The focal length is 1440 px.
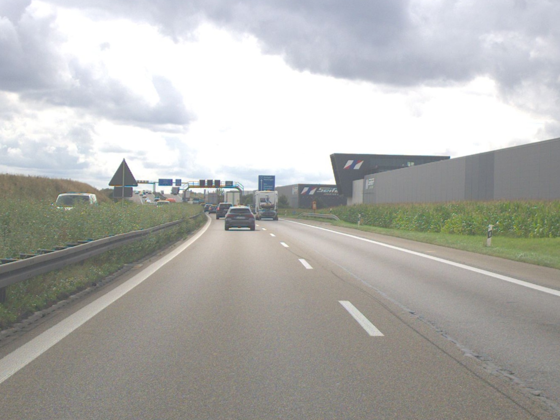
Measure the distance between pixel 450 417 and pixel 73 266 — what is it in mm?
13945

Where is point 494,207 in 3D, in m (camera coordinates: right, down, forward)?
(11.56, -0.12, 78.18)

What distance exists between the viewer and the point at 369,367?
44.6 feet

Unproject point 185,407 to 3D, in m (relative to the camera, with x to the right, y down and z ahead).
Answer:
(-0.71, 1.48, 10.88)

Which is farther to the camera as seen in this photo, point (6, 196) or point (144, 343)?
point (6, 196)

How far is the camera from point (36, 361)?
14.0 m

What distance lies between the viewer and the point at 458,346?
15736 mm

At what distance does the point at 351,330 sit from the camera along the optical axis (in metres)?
17.6

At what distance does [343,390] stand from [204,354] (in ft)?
10.0

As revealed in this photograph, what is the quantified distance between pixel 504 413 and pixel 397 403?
2.97ft

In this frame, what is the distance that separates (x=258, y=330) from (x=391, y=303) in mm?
5347

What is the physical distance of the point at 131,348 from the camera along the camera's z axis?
15271 mm

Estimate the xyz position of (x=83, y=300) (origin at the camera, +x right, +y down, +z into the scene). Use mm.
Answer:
(-3159, 1444, 23150)

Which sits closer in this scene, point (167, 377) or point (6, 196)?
point (167, 377)

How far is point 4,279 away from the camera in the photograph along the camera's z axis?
57.2ft

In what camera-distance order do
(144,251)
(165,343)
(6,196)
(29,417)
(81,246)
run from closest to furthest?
(29,417), (165,343), (81,246), (6,196), (144,251)

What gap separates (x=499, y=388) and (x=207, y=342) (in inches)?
186

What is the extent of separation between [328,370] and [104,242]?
17.3 meters

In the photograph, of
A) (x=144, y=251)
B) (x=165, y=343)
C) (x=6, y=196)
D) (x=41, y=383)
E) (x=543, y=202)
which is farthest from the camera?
(x=543, y=202)

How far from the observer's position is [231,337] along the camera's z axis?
16.5 metres

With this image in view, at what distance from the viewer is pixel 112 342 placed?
15858mm

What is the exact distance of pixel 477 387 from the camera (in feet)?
39.7

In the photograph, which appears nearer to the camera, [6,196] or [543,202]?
[6,196]
